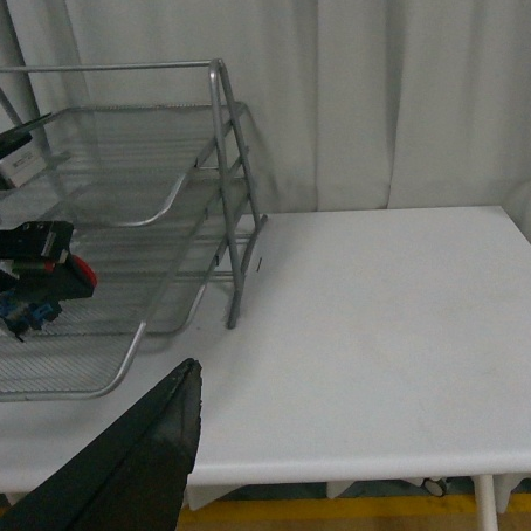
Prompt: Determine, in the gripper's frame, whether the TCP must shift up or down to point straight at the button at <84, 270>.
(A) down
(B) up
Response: (A) down

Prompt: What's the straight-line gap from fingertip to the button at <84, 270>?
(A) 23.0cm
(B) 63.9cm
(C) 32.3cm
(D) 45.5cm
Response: (C) 32.3cm

